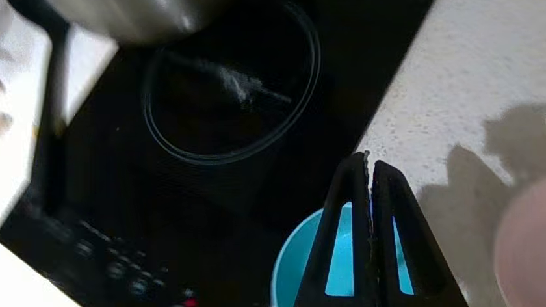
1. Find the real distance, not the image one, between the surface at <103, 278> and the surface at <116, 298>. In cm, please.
About 2.4 cm
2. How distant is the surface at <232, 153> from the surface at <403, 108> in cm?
About 15.4 cm
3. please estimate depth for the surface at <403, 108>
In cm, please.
About 34.6 cm
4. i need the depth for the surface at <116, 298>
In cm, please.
About 37.8 cm
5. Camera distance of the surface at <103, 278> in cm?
About 39.0 cm
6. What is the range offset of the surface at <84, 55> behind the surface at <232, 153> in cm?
About 12.1 cm
